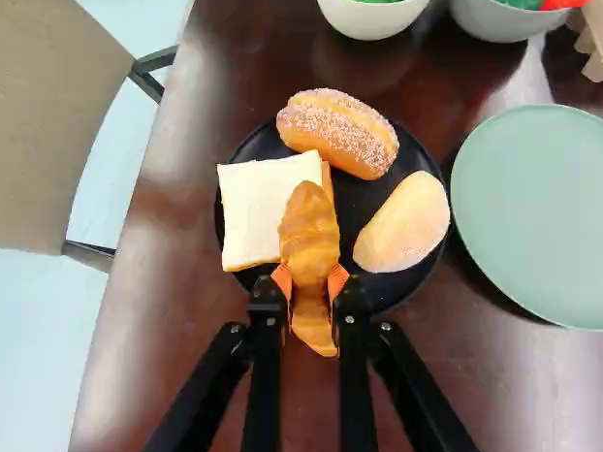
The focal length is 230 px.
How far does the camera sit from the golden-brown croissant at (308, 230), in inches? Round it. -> Estimated at 7 in.
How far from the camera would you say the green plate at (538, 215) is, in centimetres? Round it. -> Its depth is about 24 cm.
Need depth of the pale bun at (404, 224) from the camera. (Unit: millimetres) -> The camera is 203 mm from the pale bun at (404, 224).
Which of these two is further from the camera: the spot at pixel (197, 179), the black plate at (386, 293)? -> My answer is the spot at pixel (197, 179).
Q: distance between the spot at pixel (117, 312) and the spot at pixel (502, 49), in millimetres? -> About 601 mm apart.
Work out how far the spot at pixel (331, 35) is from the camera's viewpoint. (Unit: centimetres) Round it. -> Around 34 cm.
